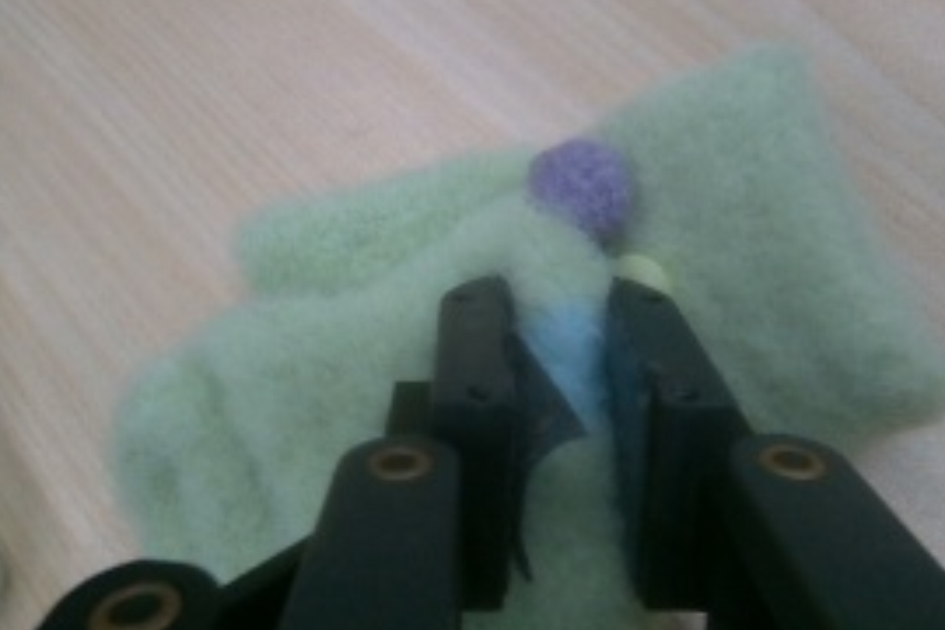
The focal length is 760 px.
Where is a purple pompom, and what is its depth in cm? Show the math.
Position in the image: (582, 183)
Edges: (566, 218), (612, 147)
Size in the image = √((612 - 566)² + (218 - 147)²) = 85 px
True size ≈ 1.1 cm
Distance from the camera = focal length × true size / size in the image = 760 × 1.1 / 85 = 9.8 cm
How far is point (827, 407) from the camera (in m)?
0.091
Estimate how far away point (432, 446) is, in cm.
7.0
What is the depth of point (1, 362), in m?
0.133
